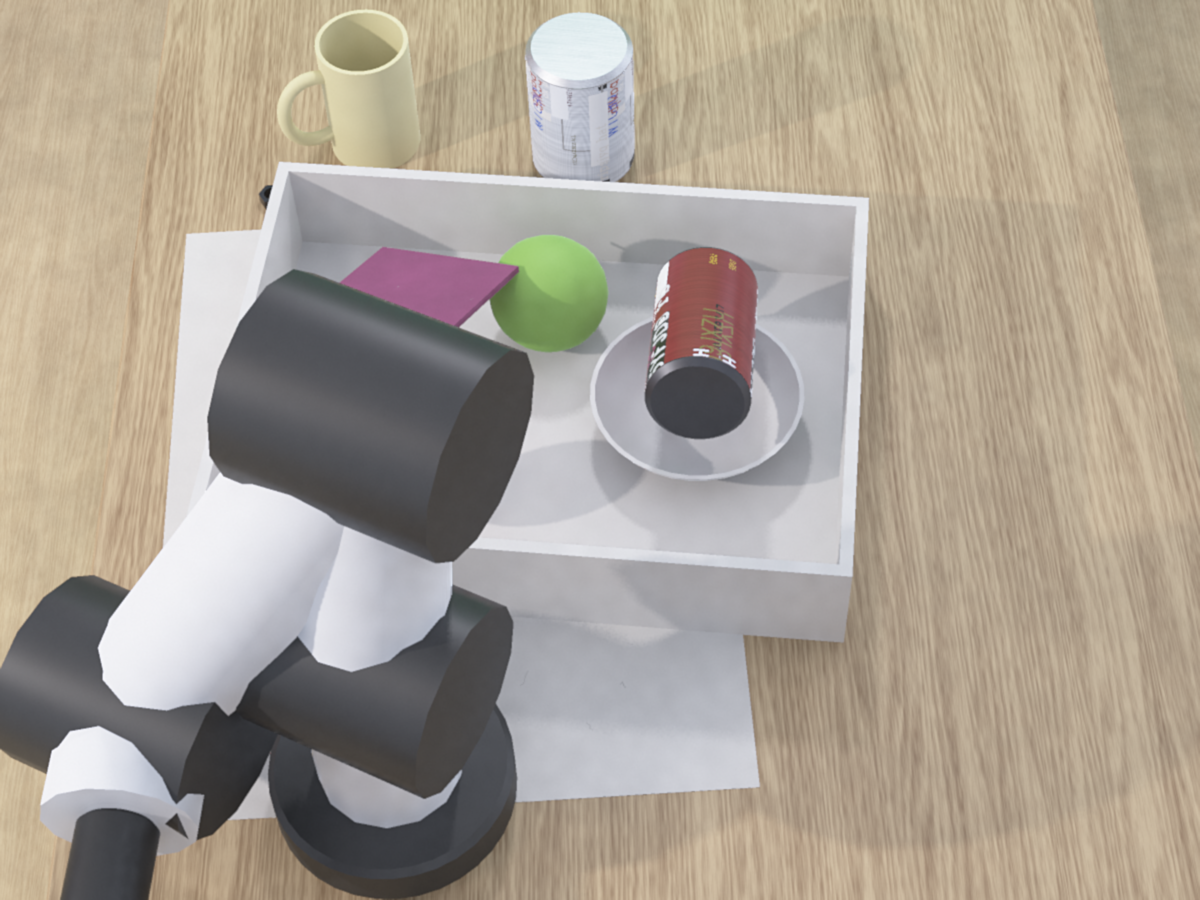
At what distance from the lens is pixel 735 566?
1.268 m

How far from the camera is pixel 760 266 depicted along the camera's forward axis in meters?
1.492

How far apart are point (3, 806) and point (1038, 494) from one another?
113.6 cm

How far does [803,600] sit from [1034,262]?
35.4 centimetres

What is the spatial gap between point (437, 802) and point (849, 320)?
427 millimetres

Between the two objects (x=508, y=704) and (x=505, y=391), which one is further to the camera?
(x=508, y=704)

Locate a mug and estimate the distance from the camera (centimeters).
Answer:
(363, 99), 150.4 centimeters

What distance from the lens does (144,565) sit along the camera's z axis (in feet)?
4.489

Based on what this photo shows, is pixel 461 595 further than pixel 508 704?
No

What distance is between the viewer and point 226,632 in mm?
1077

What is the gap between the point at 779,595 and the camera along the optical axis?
4.222ft

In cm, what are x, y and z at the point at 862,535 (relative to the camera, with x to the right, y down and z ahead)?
(16.7, 5.4, 136.9)

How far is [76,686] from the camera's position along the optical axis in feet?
3.702

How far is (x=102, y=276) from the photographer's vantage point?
8.057 ft

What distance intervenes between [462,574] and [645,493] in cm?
14.7

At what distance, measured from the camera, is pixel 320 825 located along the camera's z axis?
4.002ft

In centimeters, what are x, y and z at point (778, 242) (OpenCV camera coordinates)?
(12.2, -14.2, 147.0)

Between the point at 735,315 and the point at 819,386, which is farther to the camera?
the point at 819,386
